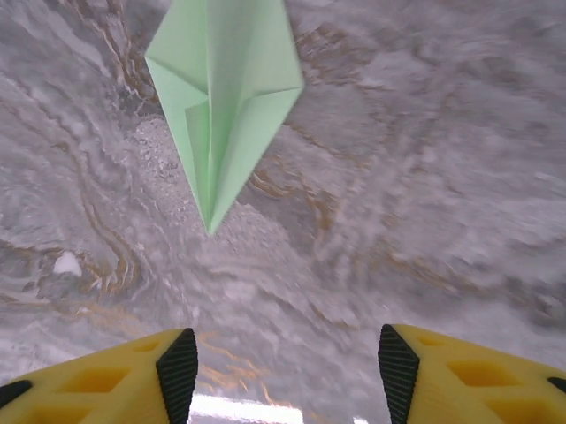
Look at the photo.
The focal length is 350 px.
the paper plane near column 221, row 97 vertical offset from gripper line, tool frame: up by 0.039 m
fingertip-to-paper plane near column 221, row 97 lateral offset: left by 0.049 m
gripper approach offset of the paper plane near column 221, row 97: 0.209 m
